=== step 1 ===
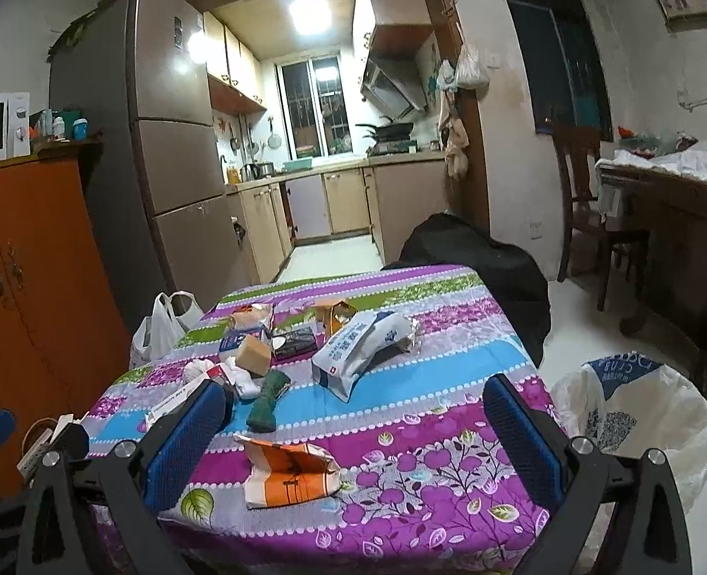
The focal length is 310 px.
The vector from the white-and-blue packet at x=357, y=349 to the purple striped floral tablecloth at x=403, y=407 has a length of 8.8 cm.
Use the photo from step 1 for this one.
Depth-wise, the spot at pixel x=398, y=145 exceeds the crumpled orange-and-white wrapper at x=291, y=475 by 183.9 cm.
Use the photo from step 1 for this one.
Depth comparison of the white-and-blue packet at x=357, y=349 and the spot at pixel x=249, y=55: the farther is the spot at pixel x=249, y=55.
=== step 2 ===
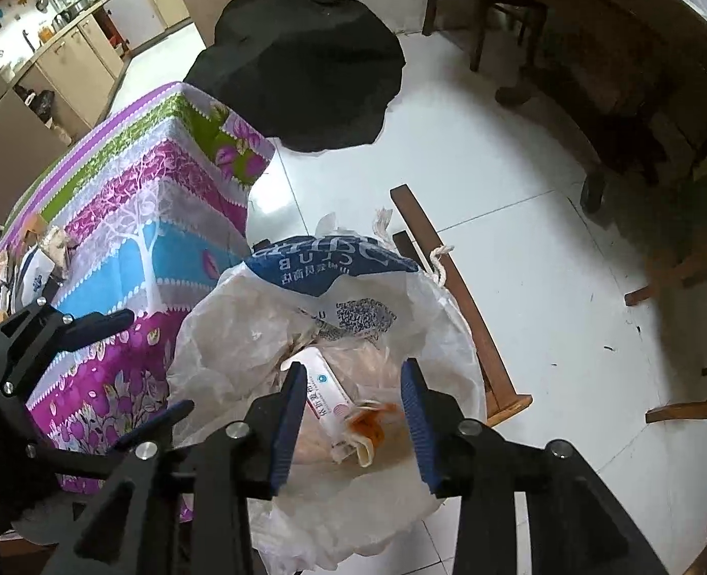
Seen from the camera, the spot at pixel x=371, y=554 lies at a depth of 15.4 cm.
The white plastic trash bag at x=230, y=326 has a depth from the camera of 25.6 cm.
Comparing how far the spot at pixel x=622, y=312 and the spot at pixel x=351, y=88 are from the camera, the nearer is the spot at pixel x=622, y=312.
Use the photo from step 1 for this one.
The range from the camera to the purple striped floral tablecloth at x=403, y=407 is 29.5 cm.
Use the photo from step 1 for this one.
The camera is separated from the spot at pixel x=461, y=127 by 136.7 cm.
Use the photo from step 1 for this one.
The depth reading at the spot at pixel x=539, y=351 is 101.2 cm.
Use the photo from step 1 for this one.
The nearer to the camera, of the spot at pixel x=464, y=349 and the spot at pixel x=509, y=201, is the spot at pixel x=464, y=349.
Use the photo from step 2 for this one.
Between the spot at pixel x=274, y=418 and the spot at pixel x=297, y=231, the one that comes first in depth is the spot at pixel x=274, y=418.
